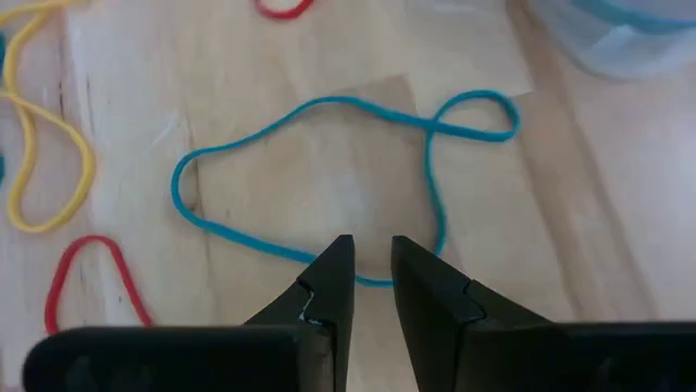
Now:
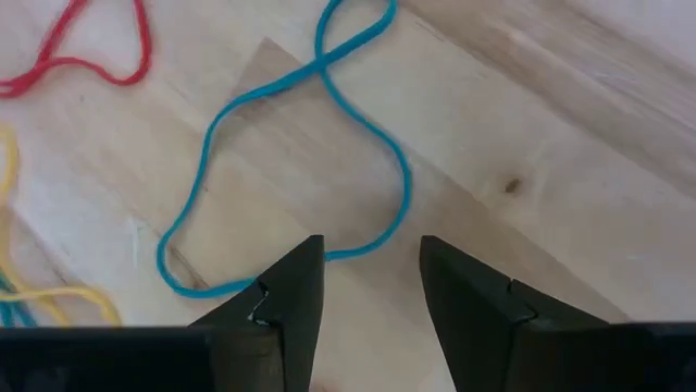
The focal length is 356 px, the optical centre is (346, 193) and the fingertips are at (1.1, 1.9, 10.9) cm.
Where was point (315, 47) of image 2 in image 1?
[437, 113]
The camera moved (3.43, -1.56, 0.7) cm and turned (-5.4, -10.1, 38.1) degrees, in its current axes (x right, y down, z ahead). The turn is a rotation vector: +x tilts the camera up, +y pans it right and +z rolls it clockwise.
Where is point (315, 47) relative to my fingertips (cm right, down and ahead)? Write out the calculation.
Match in image 1: (437, 113)
Lens distortion: small
With the camera's turn undone = (437, 113) rotated by (5.4, 10.1, -38.1) degrees = (419, 11)
Shift in x = 419 - 315 = 104 px
Pixels from centre = 419 - 346 = 73 px
Depth = (focal length * move right - pixels from centre * move ahead) / shift = (356 * 3.43 - 73 * 0.7) / 104 = (1221.08 - 51.1) / 104 = 1169.98 / 104 = 11.2 cm
Right of the camera = (x - centre x) * depth / focal length = (315 - 346) * 11.2 / 356 = -1.0 cm
Down from the camera = (y - centre y) * depth / focal length = (47 - 193) * 11.2 / 356 = -4.6 cm
Offset = (right, down, depth) - fingertips = (-1.0, -4.6, 11.2) - (1.1, 1.9, 10.9) = (-2.1, -6.5, 0.3) cm
Would the fingertips close on that exact spot? no
